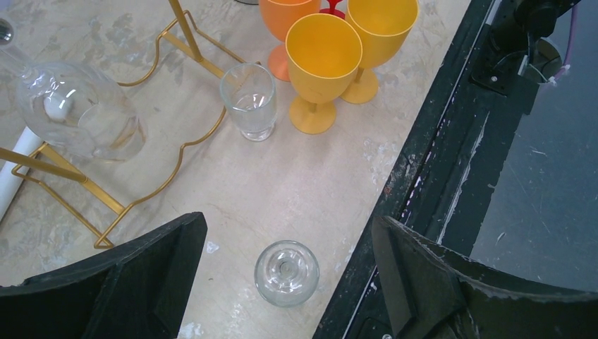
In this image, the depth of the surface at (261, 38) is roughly 518 mm.
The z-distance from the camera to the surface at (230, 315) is 403 mm.
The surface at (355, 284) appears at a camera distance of 421 mm.
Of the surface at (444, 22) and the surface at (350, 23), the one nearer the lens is the surface at (350, 23).
